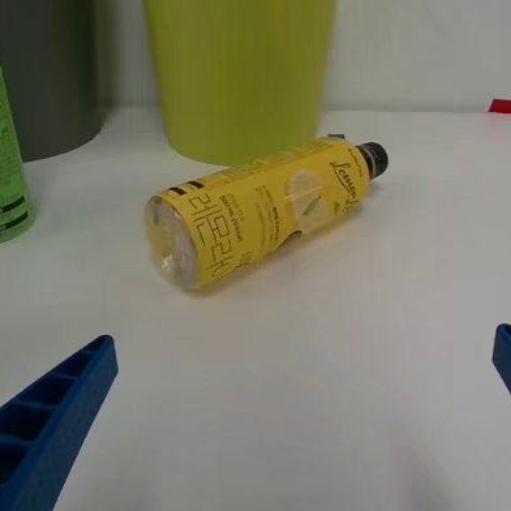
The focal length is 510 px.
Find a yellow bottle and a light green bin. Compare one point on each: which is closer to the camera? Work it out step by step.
Yellow bottle: at (261, 213), depth ≈ 31.9 cm
Light green bin: at (240, 20), depth ≈ 41.4 cm
Compare the depths: 31.9 < 41.4
Closer to the camera: yellow bottle
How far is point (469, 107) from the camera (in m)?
0.667
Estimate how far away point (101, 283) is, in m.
0.326
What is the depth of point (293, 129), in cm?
49.4
